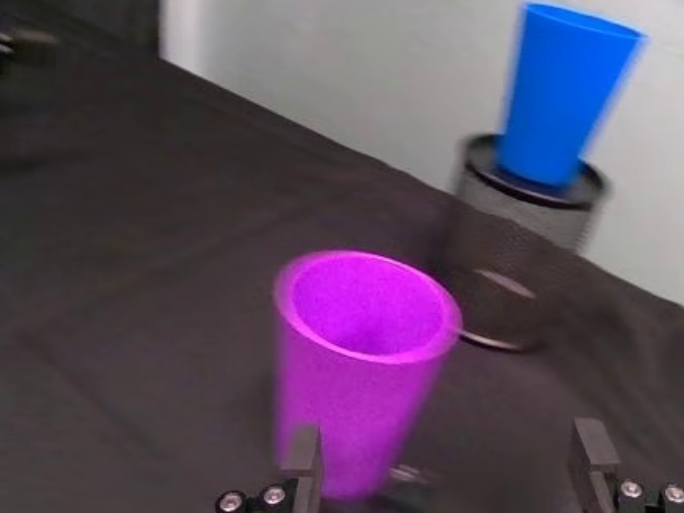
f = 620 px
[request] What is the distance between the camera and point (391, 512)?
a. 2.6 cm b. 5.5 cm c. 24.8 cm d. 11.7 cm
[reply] c. 24.8 cm
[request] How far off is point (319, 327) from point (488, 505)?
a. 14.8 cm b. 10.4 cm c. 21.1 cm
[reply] b. 10.4 cm
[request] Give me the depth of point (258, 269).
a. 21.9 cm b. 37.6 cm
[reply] b. 37.6 cm
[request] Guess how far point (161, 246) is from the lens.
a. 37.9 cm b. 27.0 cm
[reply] a. 37.9 cm
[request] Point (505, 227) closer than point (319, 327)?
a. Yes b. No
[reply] b. No
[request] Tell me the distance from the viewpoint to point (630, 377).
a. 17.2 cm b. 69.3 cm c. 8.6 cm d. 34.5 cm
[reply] d. 34.5 cm
